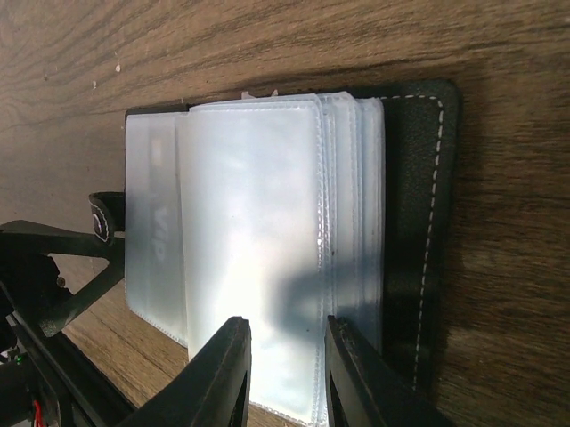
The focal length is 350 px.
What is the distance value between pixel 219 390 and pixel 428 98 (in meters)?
0.071

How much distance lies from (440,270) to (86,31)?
0.228 m

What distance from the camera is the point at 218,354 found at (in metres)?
0.070

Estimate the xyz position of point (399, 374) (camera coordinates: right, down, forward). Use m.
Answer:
(0.029, 0.040, 0.086)

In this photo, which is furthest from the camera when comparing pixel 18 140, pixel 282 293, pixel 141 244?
pixel 18 140

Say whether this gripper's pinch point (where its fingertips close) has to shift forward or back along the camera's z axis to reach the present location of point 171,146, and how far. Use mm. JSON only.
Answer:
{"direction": "forward", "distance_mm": 40}

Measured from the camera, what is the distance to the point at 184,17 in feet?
0.448

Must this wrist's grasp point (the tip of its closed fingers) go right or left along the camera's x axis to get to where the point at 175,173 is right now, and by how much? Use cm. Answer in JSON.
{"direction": "left", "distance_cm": 4.3}

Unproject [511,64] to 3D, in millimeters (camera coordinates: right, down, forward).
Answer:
(45, -29, 68)

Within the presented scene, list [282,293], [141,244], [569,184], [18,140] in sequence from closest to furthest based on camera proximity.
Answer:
[569,184] → [282,293] → [141,244] → [18,140]

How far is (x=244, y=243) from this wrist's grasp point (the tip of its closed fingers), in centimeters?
2.9

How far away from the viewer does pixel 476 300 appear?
0.077 meters

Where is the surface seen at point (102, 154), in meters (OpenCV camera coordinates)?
(-0.107, -0.035, 0.204)

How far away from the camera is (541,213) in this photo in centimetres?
6.7

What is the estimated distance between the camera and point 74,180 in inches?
9.51

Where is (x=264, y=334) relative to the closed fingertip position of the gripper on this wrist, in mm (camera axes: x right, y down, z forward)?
(-7, 2, 8)

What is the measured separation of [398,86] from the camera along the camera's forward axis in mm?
77

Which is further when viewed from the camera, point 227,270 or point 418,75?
point 227,270

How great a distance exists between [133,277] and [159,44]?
0.109 metres

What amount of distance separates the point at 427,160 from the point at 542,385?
0.170 feet

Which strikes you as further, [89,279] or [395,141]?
[89,279]

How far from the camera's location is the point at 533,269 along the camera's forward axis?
0.226ft

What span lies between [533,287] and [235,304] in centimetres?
7.7

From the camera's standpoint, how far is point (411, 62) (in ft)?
0.264

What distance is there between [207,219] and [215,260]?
0.52 inches

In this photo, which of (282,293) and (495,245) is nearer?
(495,245)

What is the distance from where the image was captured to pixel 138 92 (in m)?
0.167
